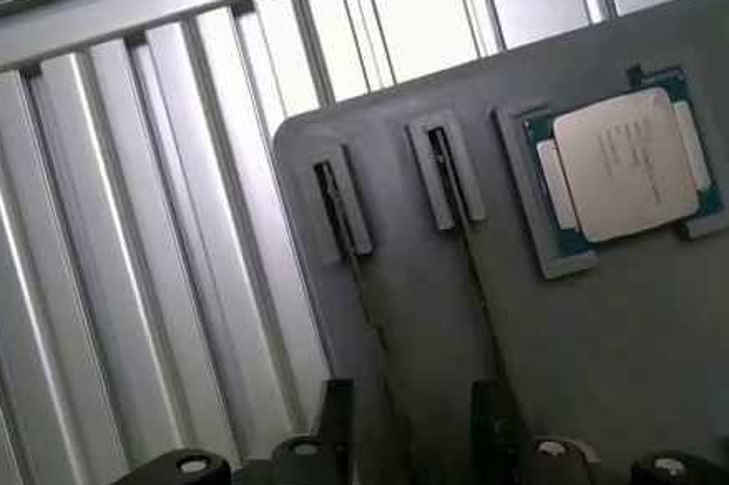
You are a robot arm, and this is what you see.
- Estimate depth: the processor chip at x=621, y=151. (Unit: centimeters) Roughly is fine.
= 20
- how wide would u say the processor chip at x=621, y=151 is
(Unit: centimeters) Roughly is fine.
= 4
